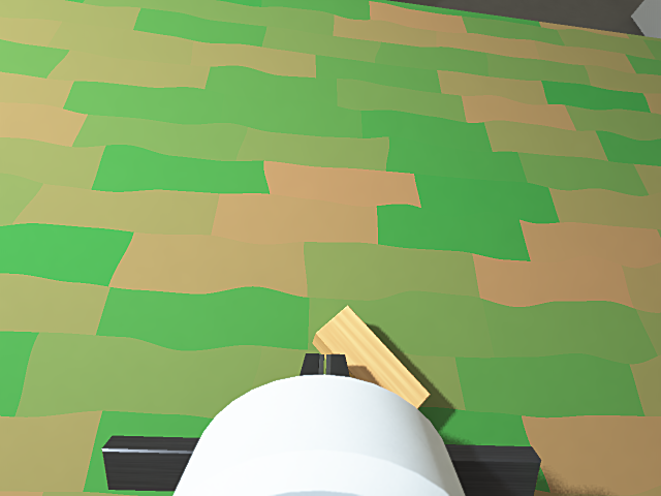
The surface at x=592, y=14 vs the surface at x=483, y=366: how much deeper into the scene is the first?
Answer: 161.0 cm.
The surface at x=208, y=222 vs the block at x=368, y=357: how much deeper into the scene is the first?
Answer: 5.0 cm.
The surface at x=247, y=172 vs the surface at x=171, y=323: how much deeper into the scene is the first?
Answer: 5.4 cm.
